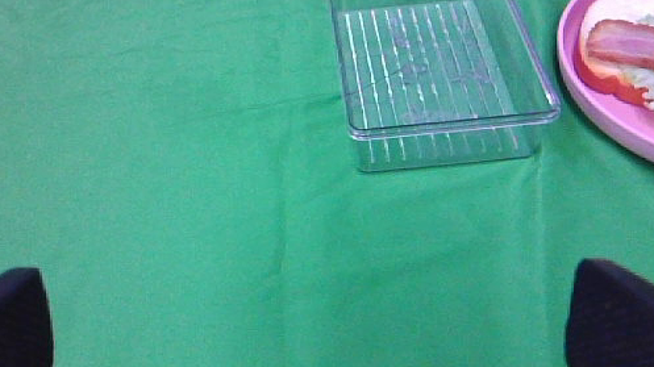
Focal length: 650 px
### If we only count the gripper's forward direction, how far is the bacon at (628, 42) from the fingertips?
345mm

### Is the bacon at (628, 42) leftwards compared to the claw? Answer yes or no.
no

